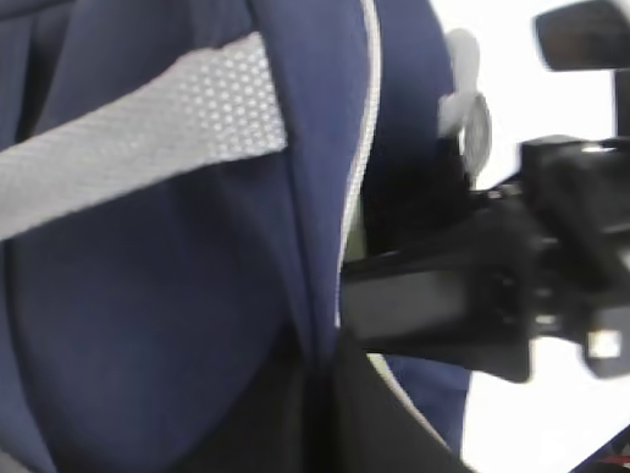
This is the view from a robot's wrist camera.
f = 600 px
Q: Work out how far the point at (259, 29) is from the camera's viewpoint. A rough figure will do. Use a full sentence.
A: The point at (259, 29) appears at a camera distance of 0.10 metres.
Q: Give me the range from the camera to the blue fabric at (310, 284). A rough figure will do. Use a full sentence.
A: The blue fabric at (310, 284) has a depth from the camera of 0.10 metres.
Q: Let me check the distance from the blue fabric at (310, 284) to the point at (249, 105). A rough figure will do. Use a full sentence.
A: Going straight from the blue fabric at (310, 284) to the point at (249, 105) covers 0.03 metres.
